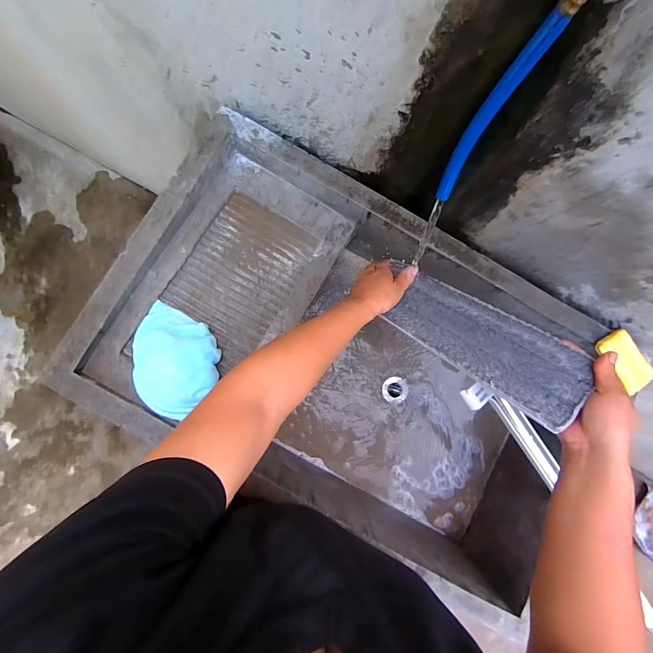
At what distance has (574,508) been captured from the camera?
35.6 cm

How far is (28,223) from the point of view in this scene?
4.204ft

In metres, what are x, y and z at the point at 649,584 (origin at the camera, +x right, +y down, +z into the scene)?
(1.191, 0.950, 1.229)

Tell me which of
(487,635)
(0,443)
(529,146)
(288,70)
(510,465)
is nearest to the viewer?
(529,146)

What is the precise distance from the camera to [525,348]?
0.423 meters

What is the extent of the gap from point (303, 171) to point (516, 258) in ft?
1.278

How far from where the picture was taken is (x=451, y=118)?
0.396 meters

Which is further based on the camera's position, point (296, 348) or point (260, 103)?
point (260, 103)

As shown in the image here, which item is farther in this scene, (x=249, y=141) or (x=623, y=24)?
(x=249, y=141)

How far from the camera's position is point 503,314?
18.13 inches

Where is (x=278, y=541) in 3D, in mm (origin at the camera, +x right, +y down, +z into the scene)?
(-36, 162, 252)

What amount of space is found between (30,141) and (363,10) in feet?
5.149

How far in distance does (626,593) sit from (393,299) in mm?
397

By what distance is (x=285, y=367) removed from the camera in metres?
0.374

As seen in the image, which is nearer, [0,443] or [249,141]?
[249,141]

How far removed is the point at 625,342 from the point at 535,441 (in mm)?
237

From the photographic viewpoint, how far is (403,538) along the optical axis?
0.578 meters

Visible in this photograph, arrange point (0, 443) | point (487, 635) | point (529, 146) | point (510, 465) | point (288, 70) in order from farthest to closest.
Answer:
point (0, 443), point (510, 465), point (487, 635), point (288, 70), point (529, 146)

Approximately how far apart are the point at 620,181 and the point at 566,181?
0.162ft

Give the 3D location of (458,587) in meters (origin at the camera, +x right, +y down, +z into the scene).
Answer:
(0.206, 0.409, 0.524)

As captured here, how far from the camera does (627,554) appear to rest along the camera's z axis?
323 millimetres

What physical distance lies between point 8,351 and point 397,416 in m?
1.444

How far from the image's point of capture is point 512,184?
0.434 metres
